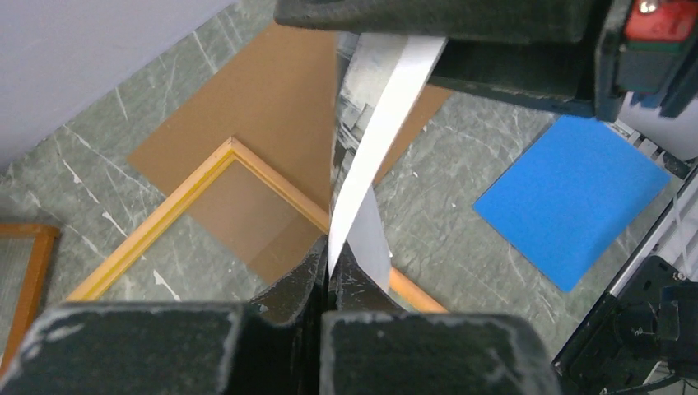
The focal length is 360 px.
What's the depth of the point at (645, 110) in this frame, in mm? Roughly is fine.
About 524 mm
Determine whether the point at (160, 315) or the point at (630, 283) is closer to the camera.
The point at (160, 315)
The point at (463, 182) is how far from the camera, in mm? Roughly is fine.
About 497 mm
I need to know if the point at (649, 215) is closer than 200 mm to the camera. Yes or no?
No
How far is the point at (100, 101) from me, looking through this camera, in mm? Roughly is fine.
About 535 mm
